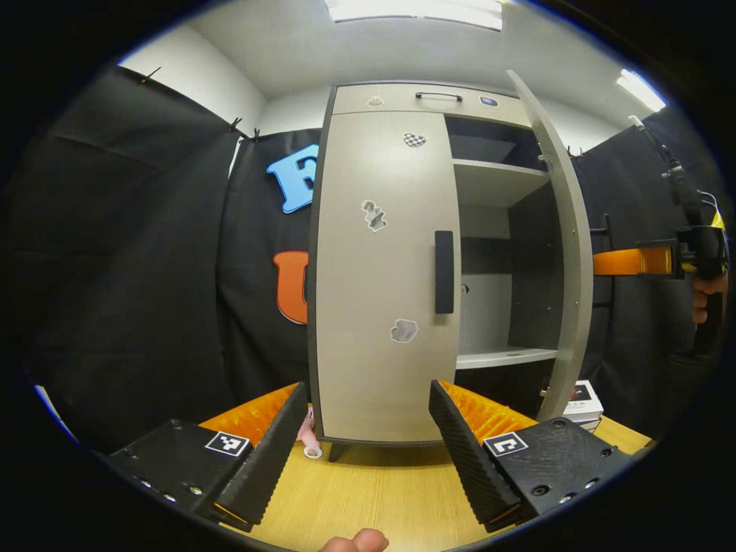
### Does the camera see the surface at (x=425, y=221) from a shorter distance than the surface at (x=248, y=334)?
Yes.

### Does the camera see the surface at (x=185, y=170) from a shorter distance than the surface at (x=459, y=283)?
No.

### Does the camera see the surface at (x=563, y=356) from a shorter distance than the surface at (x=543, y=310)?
Yes.

